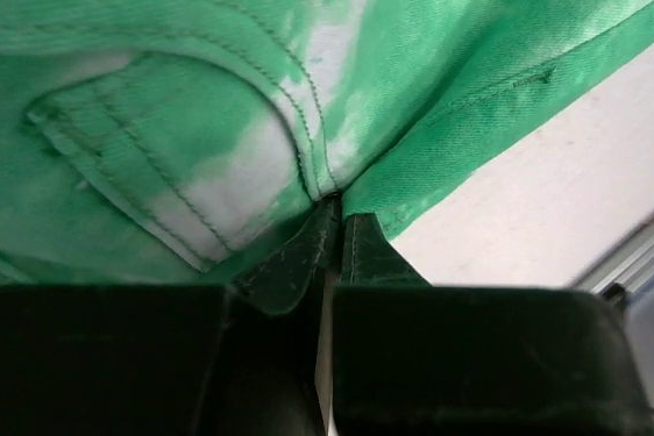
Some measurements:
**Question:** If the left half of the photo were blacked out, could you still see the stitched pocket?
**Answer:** no

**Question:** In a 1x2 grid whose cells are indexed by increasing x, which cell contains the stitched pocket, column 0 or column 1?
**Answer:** column 0

